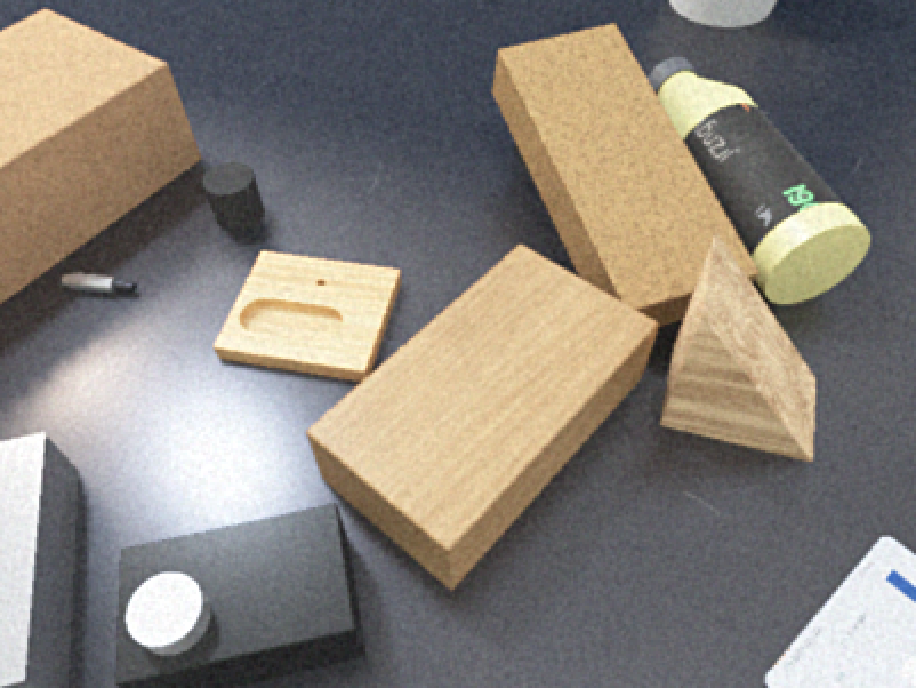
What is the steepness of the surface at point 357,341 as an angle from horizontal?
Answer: Approximately 0 deg.
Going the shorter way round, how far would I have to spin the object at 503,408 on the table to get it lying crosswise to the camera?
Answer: Approximately 49 deg.
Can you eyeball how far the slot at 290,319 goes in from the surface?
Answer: Approximately 0.007 m.
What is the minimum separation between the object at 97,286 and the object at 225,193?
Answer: Approximately 0.060 m.
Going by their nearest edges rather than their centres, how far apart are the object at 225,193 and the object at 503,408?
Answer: Approximately 0.152 m.
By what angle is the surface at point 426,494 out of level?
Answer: Approximately 0 deg.
